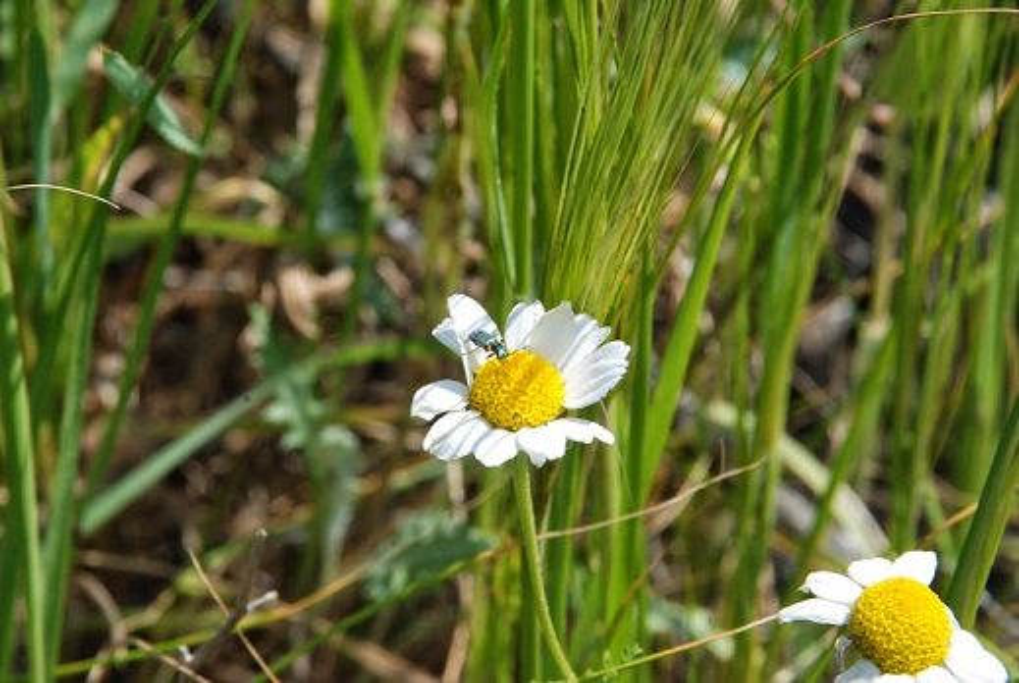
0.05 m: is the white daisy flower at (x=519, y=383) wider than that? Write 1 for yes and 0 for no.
0
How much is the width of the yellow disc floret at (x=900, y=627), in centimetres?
1.3 cm
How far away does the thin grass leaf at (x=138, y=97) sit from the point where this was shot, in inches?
13.8 in
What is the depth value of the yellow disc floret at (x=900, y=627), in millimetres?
294 mm
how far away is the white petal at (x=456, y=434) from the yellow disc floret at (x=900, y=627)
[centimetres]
5.9 cm
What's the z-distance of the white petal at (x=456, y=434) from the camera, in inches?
11.6 in
